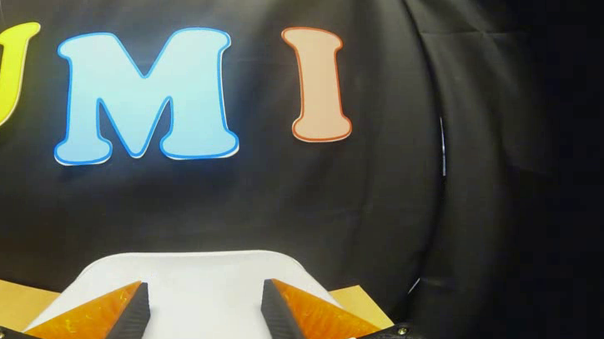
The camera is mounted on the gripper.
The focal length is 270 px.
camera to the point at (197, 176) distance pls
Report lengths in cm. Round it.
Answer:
45cm.
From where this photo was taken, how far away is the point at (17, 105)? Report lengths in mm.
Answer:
270mm.
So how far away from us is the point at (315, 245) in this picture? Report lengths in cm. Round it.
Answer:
59cm.
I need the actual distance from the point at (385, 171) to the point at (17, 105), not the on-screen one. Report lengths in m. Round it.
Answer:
0.85m.
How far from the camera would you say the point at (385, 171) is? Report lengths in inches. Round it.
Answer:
26in.
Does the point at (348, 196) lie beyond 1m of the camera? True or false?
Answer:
False.
